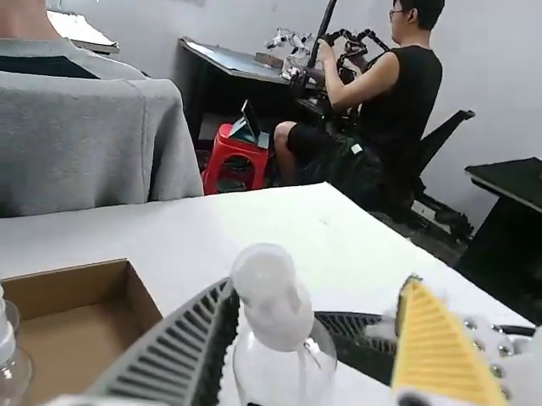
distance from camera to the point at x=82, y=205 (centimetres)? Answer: 57.6
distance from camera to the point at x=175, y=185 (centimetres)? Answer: 67.3
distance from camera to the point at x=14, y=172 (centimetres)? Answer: 49.3
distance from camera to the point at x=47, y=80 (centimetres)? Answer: 46.6
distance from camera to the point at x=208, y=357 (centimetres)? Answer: 9.1
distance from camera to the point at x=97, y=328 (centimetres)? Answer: 40.5
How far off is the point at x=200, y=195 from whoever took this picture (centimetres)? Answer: 71.8
